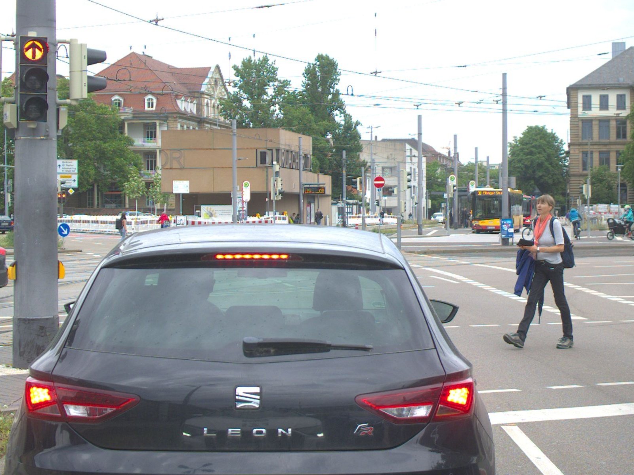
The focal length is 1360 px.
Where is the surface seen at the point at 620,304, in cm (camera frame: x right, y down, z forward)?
(531, 117, 2376)

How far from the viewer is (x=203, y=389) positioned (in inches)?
170

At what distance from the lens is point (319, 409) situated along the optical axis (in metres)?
4.31

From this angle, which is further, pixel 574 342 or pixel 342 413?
pixel 574 342

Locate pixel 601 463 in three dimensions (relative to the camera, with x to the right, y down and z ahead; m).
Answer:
(1.76, 1.39, 8.40)

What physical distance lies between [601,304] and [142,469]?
799 inches

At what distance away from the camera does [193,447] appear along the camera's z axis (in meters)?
4.31

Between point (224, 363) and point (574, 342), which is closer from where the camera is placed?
point (224, 363)

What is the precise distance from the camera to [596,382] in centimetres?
1271

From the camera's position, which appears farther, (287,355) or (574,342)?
(574,342)

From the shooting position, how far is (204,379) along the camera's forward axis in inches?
170

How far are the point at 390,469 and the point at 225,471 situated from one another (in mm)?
538

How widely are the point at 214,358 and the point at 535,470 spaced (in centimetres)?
417

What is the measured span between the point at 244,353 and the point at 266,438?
0.30 metres

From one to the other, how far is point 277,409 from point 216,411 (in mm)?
198

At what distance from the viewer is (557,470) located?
807cm

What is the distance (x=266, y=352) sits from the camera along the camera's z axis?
171 inches

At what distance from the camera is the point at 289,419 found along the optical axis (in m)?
4.27

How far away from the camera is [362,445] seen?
4.28m

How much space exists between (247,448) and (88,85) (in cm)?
925

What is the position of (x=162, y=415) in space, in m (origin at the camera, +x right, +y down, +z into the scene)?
(-0.49, 0.56, 4.33)
